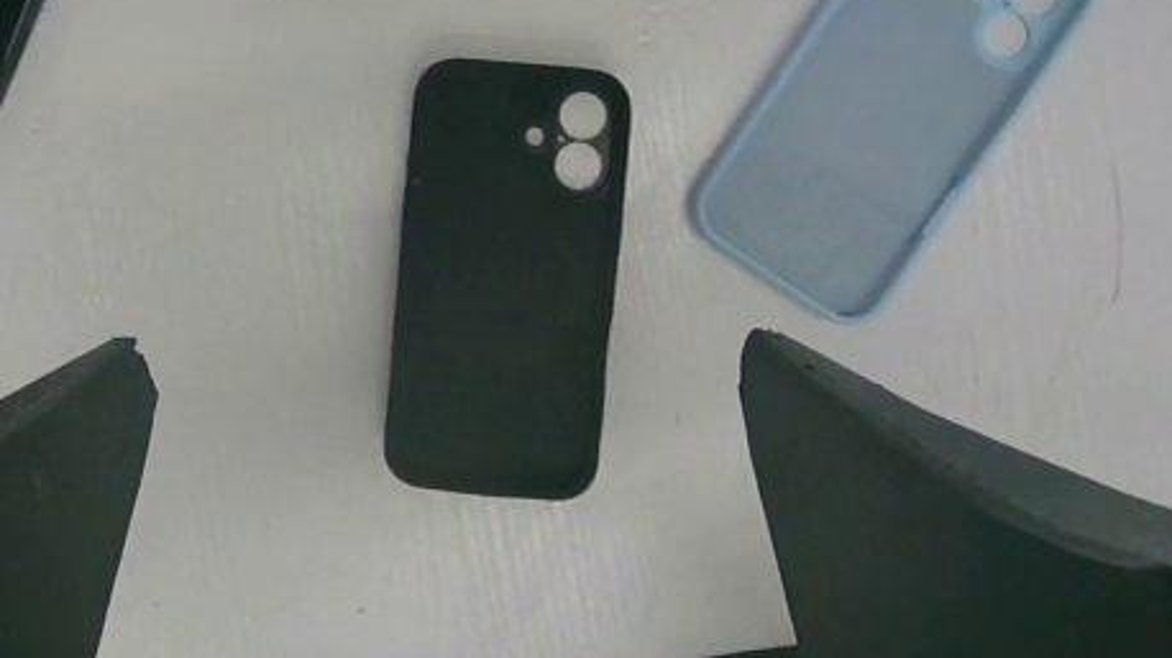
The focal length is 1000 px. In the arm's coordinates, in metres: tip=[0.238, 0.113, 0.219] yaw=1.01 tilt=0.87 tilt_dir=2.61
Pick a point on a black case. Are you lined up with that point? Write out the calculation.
Black case: at (505, 303)
Where the gripper would land if lowered vertically: (467, 282)
Gap right in the image ≈ 0.013 m
Gap up in the image ≈ -0.008 m
Image right, in the arm's axes = (cos(yaw), sin(yaw)) = (cos(1.01), sin(1.01)) = (0.532, 0.847)
Image up, in the arm's axes = (-sin(yaw), cos(yaw)) = (-0.847, 0.532)
Move = gap right × image right + gap up × image up = 0.013 × (0.532, 0.847) + (-0.008) × (-0.847, 0.532) = (0.014, 0.007) m
New position = tip + move = (0.238, 0.113) + (0.014, 0.007) = (0.252, 0.120) m
Distance to move = √(0.014² + 0.007²) = 0.016 m
Lined up (within 0.02 m)? 0.016 < 0.02, so yes
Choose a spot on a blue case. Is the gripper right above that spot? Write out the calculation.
Blue case: at (925, 47)
Where the gripper would land if lowered vertically: (467, 282)
Gap right in the image ≈ 0.155 m
Gap up in the image ≈ 0.080 m
Image right, in the arm's axes = (cos(yaw), sin(yaw)) = (cos(1.01), sin(1.01)) = (0.532, 0.847)
Image up, in the arm's axes = (-sin(yaw), cos(yaw)) = (-0.847, 0.532)
Move = gap right × image right + gap up × image up = 0.155 × (0.532, 0.847) + 0.080 × (-0.847, 0.532) = (0.015, 0.174) m
New position = tip + move = (0.238, 0.113) + (0.015, 0.174) = (0.253, 0.287) m
Distance to move = √(0.015² + 0.174²) = 0.175 m
Lined up (within 0.02 m)? 0.175 ≥ 0.02, so no
